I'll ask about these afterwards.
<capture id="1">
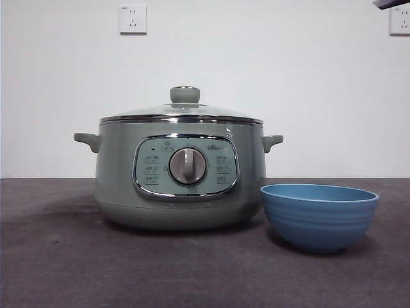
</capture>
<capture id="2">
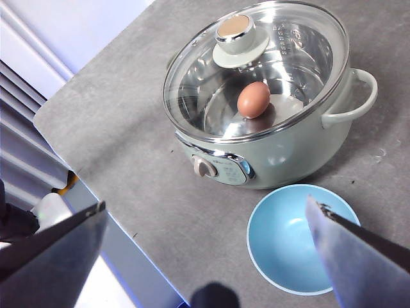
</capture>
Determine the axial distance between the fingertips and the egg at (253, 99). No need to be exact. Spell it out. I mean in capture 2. twenty-nine centimetres
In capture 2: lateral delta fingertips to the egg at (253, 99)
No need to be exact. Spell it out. six centimetres right
